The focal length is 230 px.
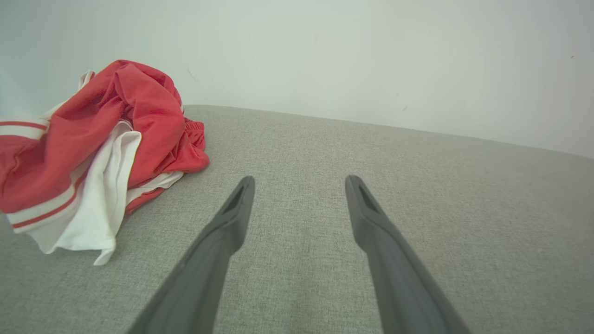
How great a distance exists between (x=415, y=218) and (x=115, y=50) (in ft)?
2.646

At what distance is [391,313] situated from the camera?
60 millimetres

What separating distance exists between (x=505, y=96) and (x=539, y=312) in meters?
0.642

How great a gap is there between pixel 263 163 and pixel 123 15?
0.601 m

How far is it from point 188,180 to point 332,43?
1.626 ft

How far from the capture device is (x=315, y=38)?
549 mm

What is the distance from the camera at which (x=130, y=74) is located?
226mm

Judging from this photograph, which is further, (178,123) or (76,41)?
(76,41)

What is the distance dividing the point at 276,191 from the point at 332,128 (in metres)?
0.211

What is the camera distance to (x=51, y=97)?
65.3 cm

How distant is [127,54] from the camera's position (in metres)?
0.581

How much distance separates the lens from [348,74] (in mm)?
590

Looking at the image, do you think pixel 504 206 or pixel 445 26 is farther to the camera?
pixel 445 26

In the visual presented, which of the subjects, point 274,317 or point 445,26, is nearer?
point 274,317

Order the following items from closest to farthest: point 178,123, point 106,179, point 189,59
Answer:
point 106,179 < point 178,123 < point 189,59

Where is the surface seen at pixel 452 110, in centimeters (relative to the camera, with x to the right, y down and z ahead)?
(44.0, -18.5, 61.8)

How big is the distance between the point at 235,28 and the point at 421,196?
22.32 inches

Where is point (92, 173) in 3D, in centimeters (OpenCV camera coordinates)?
(-17.7, -0.2, 18.6)

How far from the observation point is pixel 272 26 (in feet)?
1.772

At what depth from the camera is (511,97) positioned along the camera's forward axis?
1.921 feet

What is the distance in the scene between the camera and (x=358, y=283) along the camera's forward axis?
18.5cm

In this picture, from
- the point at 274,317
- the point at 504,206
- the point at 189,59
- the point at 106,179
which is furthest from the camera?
the point at 189,59

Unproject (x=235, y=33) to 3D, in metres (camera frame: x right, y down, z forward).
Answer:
(-0.154, -0.357, 0.551)
